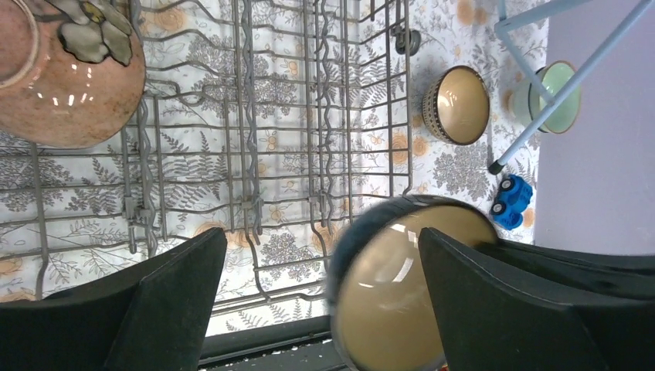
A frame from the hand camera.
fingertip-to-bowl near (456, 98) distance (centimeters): 43.9
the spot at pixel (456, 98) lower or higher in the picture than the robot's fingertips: higher
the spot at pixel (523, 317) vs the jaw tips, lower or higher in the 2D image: lower
